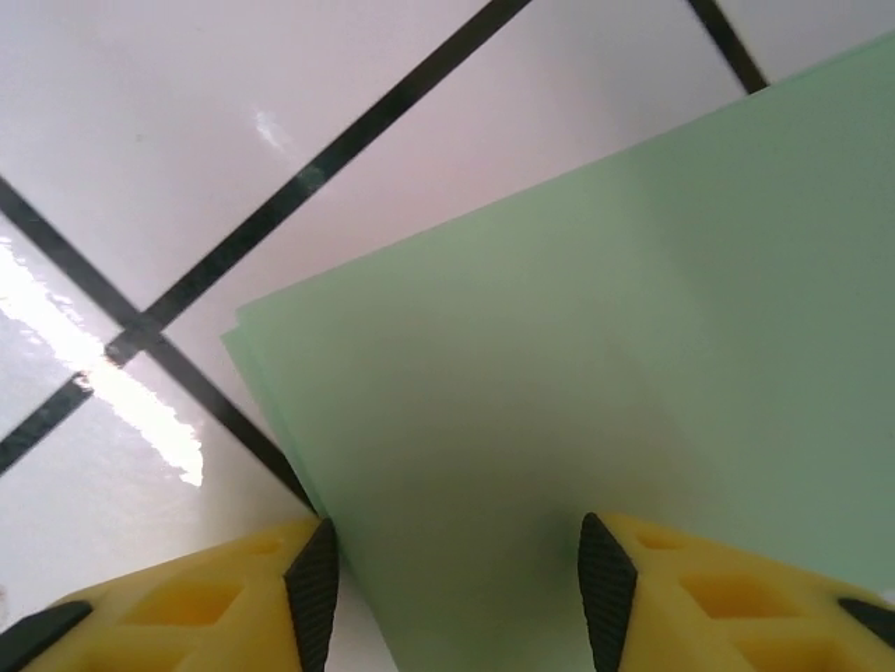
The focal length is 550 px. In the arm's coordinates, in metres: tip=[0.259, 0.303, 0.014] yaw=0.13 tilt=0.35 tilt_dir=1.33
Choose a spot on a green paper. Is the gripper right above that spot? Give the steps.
Green paper: at (653, 335)
Going straight down, the gripper lands at: (455, 532)
Offset right in the picture ≈ 0.036 m
Offset up in the picture ≈ 0.034 m
Picture right, in the arm's axes = (cos(yaw), sin(yaw)) = (cos(0.13), sin(0.13)) = (0.992, 0.130)
Picture up, in the arm's axes = (-sin(yaw), cos(yaw)) = (-0.130, 0.992)
Move = offset right · picture right + offset up · picture up = 0.036 · (0.992, 0.130) + 0.034 · (-0.130, 0.992) = (0.031, 0.038) m
New position = tip + move = (0.259, 0.303) + (0.031, 0.038) = (0.290, 0.341) m
Distance to move = √(0.031² + 0.038²) = 0.049 m
Lined up (within 0.02 m)? 0.049 ≥ 0.02, so no
